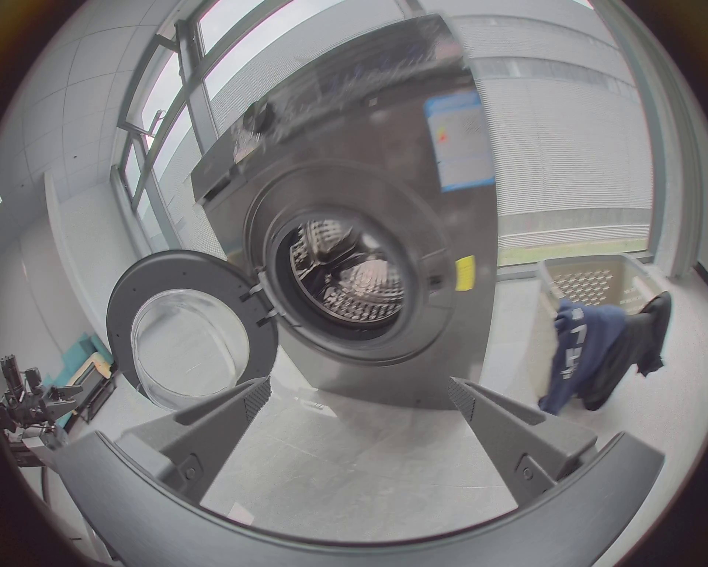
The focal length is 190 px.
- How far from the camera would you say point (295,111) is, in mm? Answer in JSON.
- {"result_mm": 208}
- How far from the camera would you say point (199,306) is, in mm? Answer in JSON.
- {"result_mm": 356}
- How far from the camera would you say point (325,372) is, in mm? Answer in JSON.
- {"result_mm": 582}
